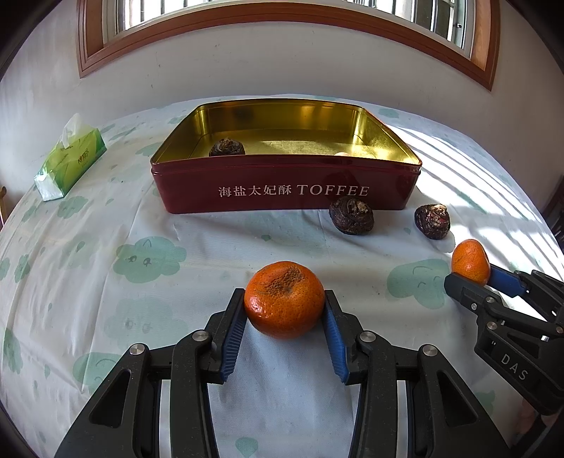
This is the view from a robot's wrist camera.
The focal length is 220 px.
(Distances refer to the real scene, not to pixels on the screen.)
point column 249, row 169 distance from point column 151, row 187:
12.6 centimetres
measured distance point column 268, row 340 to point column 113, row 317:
10.9 centimetres
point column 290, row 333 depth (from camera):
9.8 centimetres
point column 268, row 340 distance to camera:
11.1 centimetres
